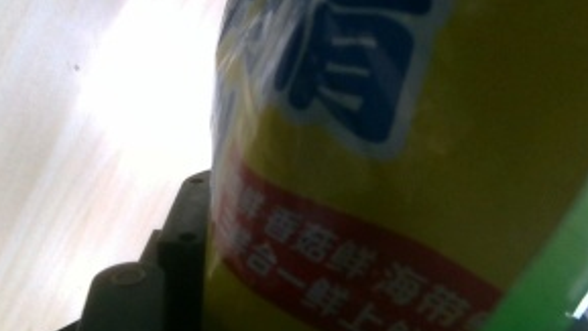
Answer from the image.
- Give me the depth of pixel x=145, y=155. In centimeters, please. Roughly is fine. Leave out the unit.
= 34
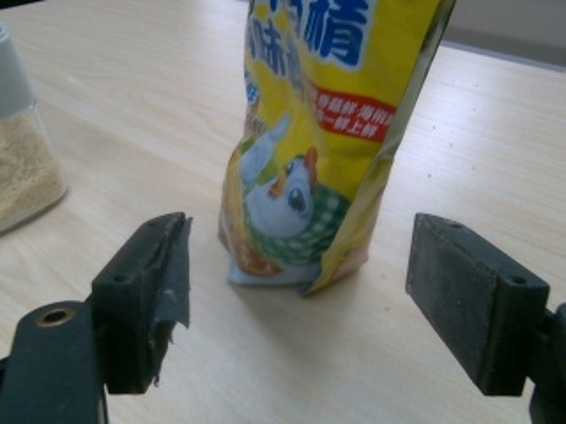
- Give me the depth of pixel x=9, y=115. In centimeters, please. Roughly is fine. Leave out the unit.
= 19
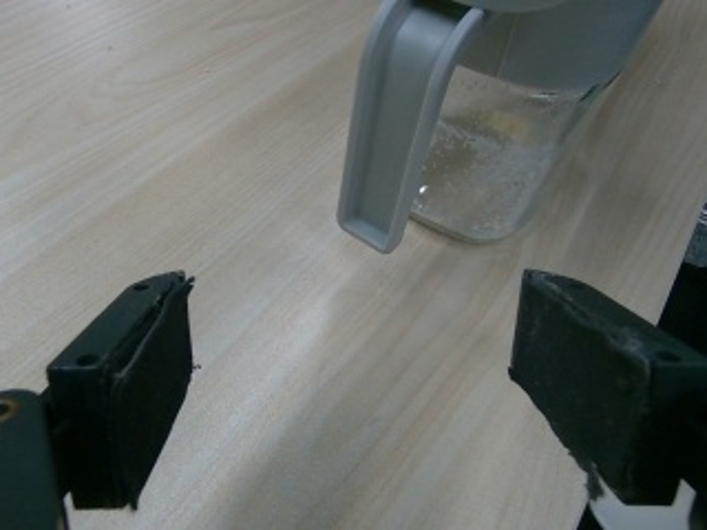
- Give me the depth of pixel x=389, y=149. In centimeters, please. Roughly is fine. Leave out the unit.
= 13
